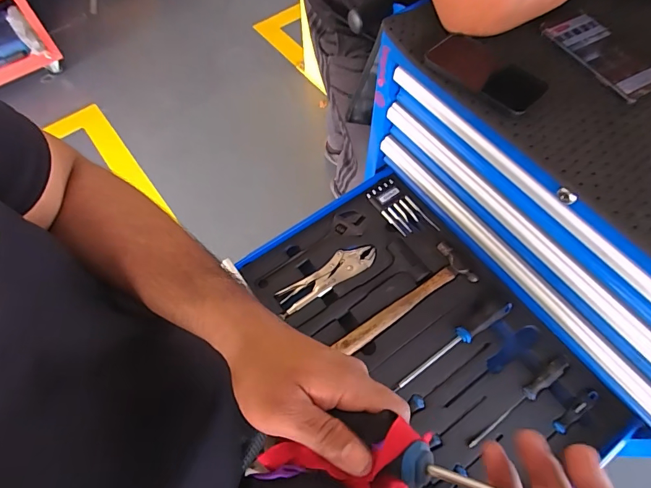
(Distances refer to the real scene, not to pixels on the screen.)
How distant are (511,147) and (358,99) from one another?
466mm

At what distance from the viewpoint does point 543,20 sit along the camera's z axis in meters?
0.583

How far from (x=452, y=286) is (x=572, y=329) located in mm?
192

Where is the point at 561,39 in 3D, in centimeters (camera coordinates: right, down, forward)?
(32.4, -28.1, 56.4)

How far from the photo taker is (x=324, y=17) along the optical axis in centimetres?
83.9

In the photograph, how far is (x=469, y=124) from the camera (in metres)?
0.546

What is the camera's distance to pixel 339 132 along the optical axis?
4.929ft

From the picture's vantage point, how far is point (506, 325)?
2.334ft

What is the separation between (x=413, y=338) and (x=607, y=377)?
0.290m

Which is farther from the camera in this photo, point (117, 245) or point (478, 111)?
point (478, 111)

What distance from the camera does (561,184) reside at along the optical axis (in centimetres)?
47.3

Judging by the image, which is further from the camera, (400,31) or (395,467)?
(400,31)

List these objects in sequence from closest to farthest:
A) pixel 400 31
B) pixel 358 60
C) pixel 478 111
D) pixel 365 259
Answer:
1. pixel 478 111
2. pixel 400 31
3. pixel 365 259
4. pixel 358 60

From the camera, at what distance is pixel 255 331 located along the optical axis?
287 millimetres

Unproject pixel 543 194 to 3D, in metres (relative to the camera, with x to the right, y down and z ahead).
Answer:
(0.273, -0.062, 0.513)

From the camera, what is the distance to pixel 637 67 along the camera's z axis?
0.539m

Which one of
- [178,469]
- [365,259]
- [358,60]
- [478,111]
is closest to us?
[178,469]

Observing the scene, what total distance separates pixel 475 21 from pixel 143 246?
501 millimetres

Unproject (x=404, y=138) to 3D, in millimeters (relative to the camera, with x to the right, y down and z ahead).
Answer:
(140, -187, 722)

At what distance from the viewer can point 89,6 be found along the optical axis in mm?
2168

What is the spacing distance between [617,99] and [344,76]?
54.5 centimetres

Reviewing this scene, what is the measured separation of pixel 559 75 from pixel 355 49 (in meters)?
0.445

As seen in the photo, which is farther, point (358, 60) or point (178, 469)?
point (358, 60)
